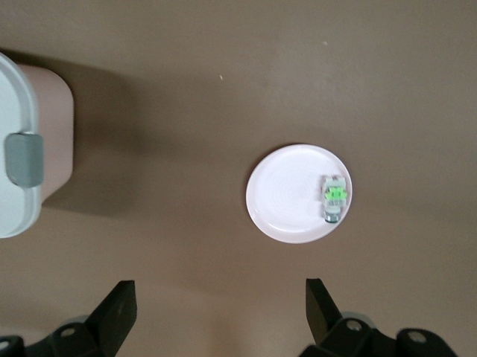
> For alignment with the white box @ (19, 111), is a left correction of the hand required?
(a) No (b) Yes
b
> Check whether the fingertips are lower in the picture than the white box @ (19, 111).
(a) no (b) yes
b
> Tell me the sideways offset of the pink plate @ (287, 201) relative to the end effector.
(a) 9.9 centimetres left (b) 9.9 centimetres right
b
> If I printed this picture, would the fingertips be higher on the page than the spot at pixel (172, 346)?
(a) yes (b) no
a
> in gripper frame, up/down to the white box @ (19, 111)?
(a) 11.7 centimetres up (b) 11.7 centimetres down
a
